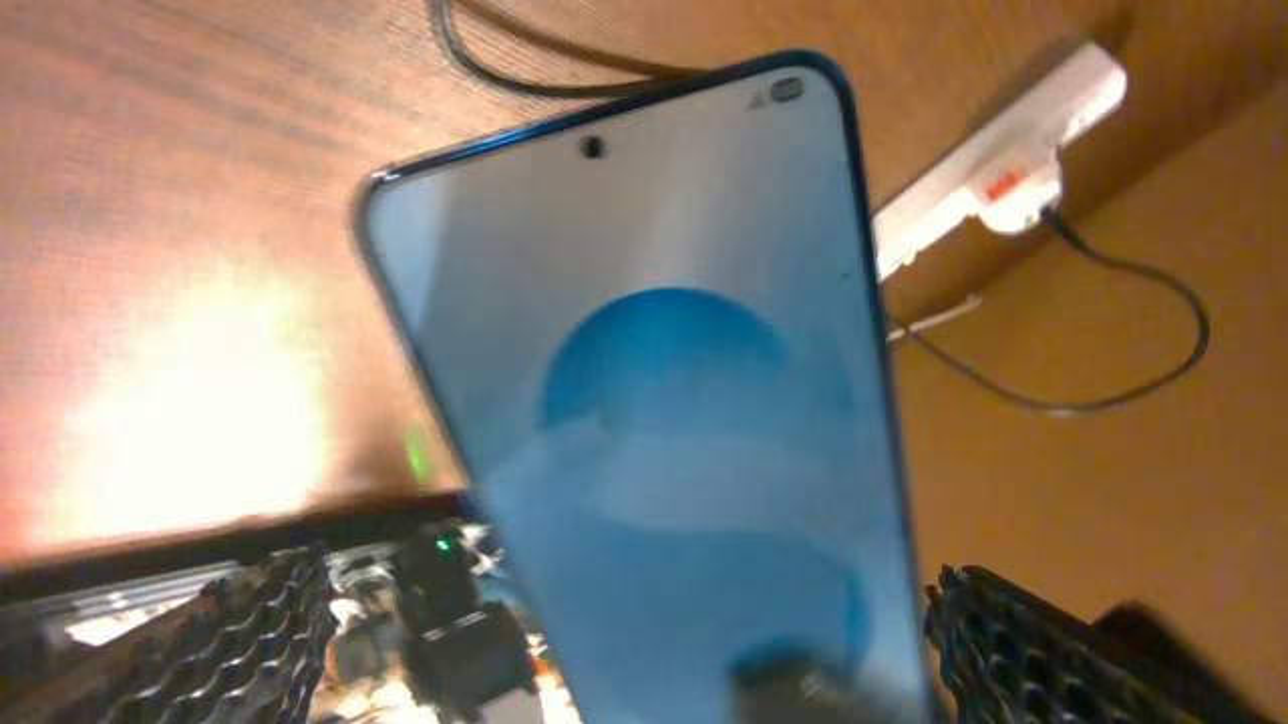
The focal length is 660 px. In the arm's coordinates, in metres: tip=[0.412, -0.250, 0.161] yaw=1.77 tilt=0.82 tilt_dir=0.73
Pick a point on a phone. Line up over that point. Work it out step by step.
Phone: pixel (618, 252)
Spot straight below the gripper: (559, 435)
Offset right in the image ≈ 0.018 m
Offset up in the image ≈ 0.020 m
Image right, in the arm's axes = (cos(yaw), sin(yaw)) = (cos(1.77), sin(1.77)) = (-0.198, 0.980)
Image up, in the arm's axes = (-sin(yaw), cos(yaw)) = (-0.980, -0.198)
Move = offset right × image right + offset up × image up = 0.018 × (-0.198, 0.980) + 0.020 × (-0.980, -0.198) = (-0.023, 0.014) m
Goal = tip + move = (0.412, -0.250) + (-0.023, 0.014) = (0.389, -0.236) m
Length of the move = √((-0.023)² + 0.014²) = 0.027 m
Already lined up (within 0.02 m)? 0.027 ≥ 0.02, so no
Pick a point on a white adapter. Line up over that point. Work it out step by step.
White adapter: pixel (995, 179)
Spot straight below the gripper: (559, 435)
Offset right in the image ≈ 0.313 m
Offset up in the image ≈ -0.211 m (measured in the arm's xy plane; from this camera angle, the point appears above the landing spot)
Image right, in the arm's axes = (cos(yaw), sin(yaw)) = (cos(1.77), sin(1.77)) = (-0.198, 0.980)
Image up, in the arm's axes = (-sin(yaw), cos(yaw)) = (-0.980, -0.198)
Move = offset right × image right + offset up × image up = 0.313 × (-0.198, 0.980) + (-0.211) × (-0.980, -0.198) = (0.145, 0.349) m
Goal = tip + move = (0.412, -0.250) + (0.145, 0.349) = (0.557, 0.099) m
Length of the move = √(0.145² + 0.349²) = 0.378 m
Already lined up (within 0.02 m)? 0.378 ≥ 0.02, so no
